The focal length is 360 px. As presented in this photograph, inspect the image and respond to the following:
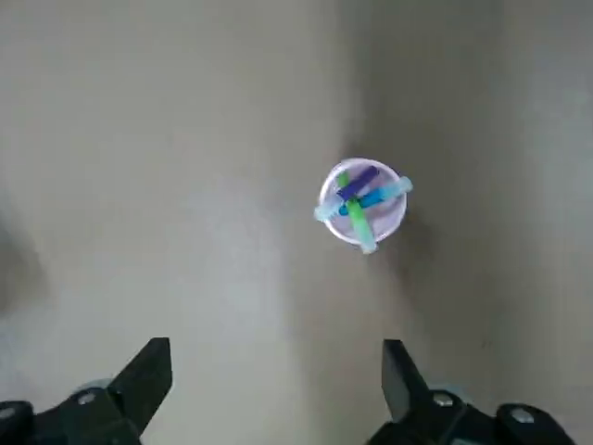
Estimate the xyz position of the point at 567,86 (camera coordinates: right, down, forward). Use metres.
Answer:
(0.309, -0.162, 0.409)

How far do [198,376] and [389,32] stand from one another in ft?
1.795

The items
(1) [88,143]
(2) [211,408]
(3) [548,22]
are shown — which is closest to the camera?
(3) [548,22]

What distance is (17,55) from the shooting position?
1.512ft

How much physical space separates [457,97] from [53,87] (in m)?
0.513

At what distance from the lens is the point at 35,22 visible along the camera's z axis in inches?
17.66

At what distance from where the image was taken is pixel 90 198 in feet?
1.647

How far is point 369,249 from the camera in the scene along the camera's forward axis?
363mm

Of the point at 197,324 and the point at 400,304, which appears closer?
the point at 400,304

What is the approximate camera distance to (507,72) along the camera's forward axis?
412mm

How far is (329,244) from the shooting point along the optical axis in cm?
48.5

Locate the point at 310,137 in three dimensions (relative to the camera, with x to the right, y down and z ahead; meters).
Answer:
(0.016, -0.113, 0.453)

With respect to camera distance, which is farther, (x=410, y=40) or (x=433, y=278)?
(x=433, y=278)

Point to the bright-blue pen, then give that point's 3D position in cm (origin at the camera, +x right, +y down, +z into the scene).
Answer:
[382,197], at (8.9, -3.2, 37.9)

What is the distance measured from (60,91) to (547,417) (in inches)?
22.75

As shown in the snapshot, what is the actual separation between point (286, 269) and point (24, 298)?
41.7 cm

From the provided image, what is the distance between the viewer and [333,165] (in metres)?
0.459

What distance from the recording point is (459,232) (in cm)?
46.5
